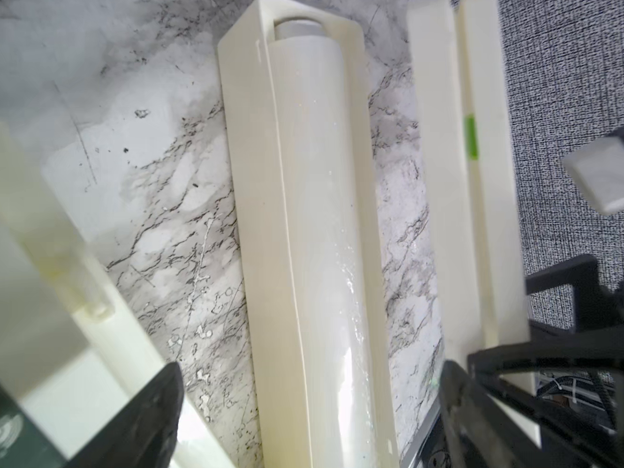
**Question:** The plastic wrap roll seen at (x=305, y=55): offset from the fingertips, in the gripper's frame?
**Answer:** right 1 millimetre, up 75 millimetres and forward 139 millimetres

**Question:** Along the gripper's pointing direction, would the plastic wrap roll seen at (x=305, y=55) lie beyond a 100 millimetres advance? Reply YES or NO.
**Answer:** YES

